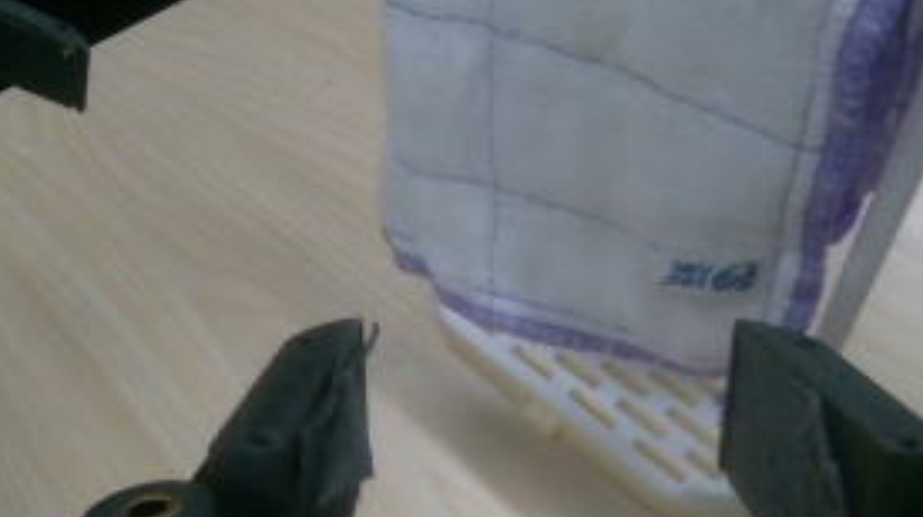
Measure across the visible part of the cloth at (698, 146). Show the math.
True size ≈ 13.1 cm
Edge pixels: (387, 146), (887, 146)
Size in pixels = 887 - 387 = 500 px
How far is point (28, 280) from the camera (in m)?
0.364
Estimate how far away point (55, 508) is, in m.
0.282
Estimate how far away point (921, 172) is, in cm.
14.8
